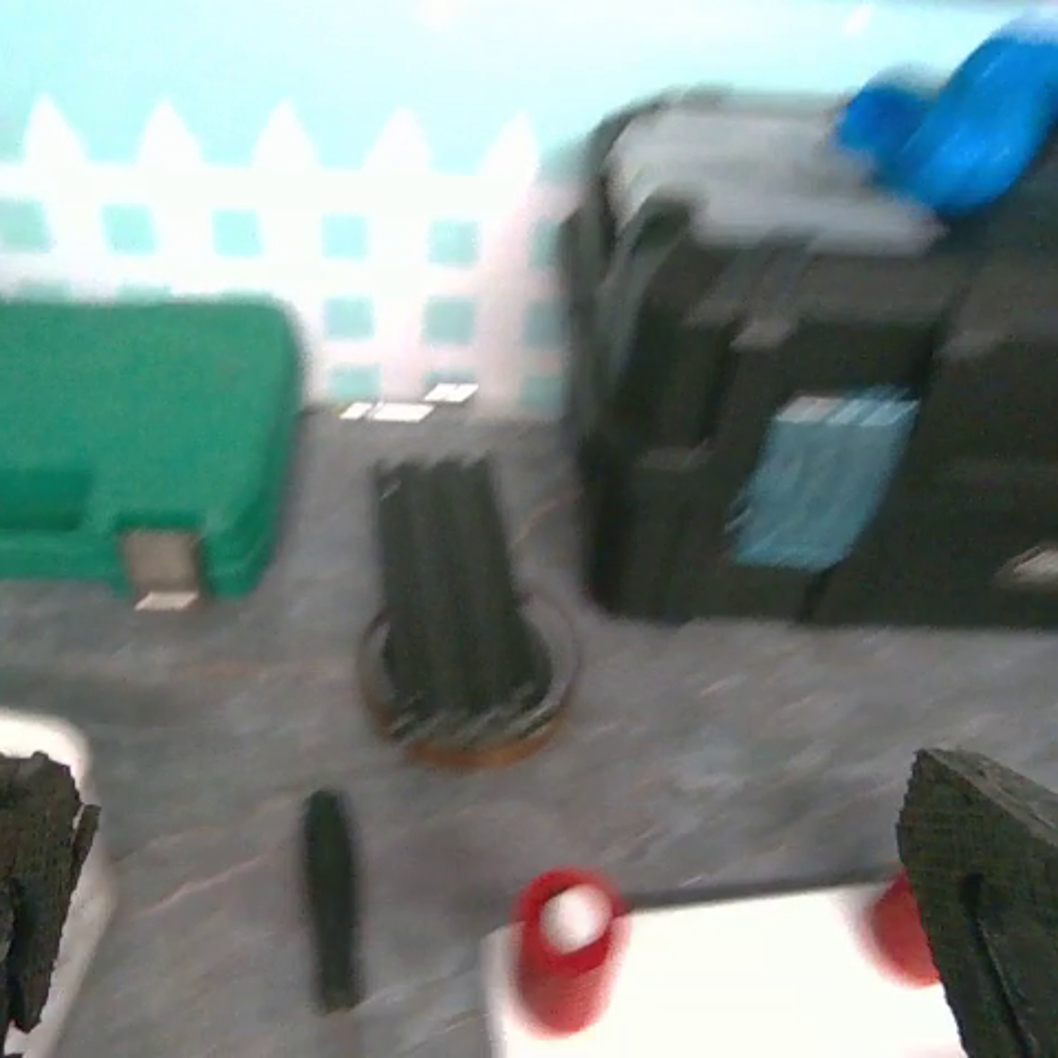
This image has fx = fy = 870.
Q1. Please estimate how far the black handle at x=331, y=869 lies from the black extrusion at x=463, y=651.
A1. 0.093 meters

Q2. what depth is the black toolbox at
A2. 0.299 meters

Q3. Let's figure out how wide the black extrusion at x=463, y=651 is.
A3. 0.055 meters

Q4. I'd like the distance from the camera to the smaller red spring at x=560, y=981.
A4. 0.225 meters

